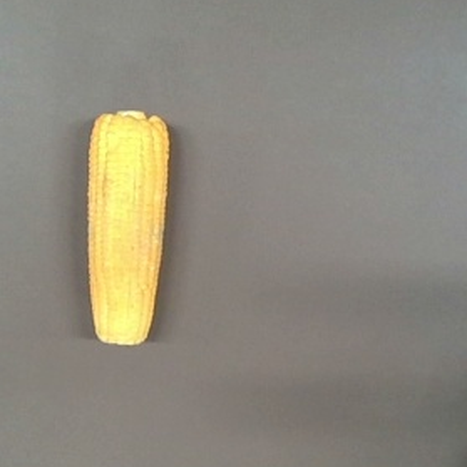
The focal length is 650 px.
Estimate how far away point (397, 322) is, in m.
0.486
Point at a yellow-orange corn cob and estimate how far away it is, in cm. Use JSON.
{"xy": [128, 143], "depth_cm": 40.1}
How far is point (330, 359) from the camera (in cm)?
48.9
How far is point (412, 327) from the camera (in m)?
0.487
